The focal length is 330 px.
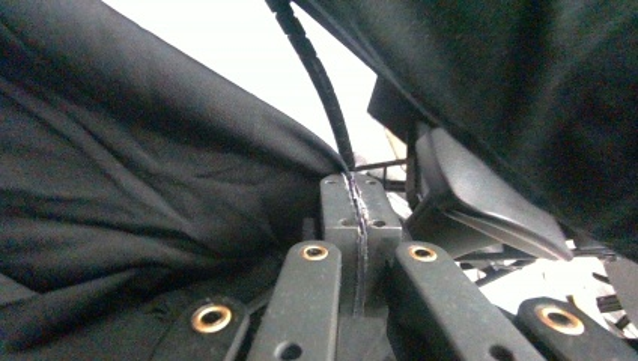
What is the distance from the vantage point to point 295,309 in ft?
0.192

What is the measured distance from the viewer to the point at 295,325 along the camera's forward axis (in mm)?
55

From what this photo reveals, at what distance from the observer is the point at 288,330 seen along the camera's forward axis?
0.177 ft

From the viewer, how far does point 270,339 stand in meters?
0.052

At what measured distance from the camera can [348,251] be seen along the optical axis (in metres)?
0.090

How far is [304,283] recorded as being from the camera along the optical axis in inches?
2.57

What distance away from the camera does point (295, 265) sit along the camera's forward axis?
71mm

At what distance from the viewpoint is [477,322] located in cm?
5.5
